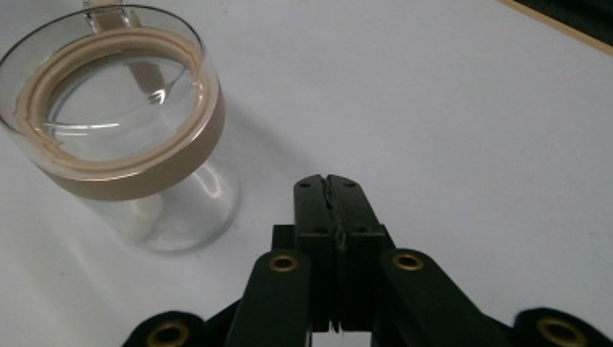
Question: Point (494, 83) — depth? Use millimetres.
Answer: approximately 284 mm

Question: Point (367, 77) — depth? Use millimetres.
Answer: approximately 278 mm

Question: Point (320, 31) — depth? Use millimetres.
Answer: approximately 301 mm

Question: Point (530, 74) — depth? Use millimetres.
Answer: approximately 292 mm

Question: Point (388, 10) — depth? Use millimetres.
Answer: approximately 321 mm

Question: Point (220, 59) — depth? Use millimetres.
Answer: approximately 279 mm

